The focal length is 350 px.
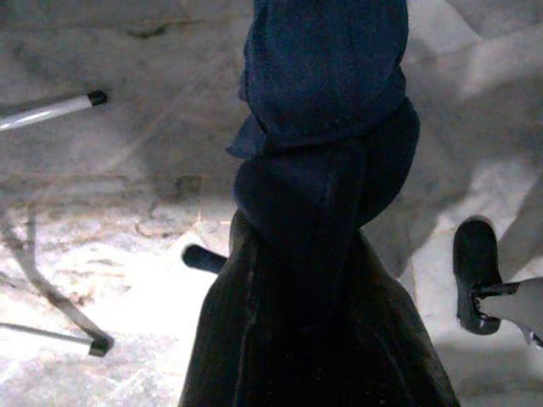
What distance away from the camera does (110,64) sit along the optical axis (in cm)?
71.0

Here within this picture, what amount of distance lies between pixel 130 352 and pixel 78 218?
0.290m

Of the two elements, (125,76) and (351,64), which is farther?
(125,76)

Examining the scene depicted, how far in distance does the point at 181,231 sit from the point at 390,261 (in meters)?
0.404

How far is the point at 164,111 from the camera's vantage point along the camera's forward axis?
2.274 ft

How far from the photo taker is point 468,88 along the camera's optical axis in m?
0.637

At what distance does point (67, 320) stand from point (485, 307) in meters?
0.776

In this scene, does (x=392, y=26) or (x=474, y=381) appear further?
(x=474, y=381)

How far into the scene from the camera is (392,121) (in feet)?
0.242

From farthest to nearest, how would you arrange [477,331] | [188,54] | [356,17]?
[188,54]
[477,331]
[356,17]

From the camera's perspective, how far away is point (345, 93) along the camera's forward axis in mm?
69

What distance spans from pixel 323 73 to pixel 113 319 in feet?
2.447

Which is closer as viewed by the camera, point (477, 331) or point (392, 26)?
point (392, 26)

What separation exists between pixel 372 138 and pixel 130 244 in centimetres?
69.7

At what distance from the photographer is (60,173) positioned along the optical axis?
708 mm

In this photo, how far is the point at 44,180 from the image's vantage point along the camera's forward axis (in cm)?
71.1

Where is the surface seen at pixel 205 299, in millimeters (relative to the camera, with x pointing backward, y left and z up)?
(-62, 13, -17)

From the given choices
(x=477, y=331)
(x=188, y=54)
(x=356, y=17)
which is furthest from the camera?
(x=188, y=54)

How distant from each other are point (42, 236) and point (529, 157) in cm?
96.1

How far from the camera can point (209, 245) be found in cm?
67.2

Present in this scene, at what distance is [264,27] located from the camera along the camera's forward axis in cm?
7.4

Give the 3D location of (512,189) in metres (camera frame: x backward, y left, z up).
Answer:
(-0.626, -0.432, 0.030)

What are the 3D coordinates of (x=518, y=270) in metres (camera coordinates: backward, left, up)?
(-0.625, -0.444, -0.119)
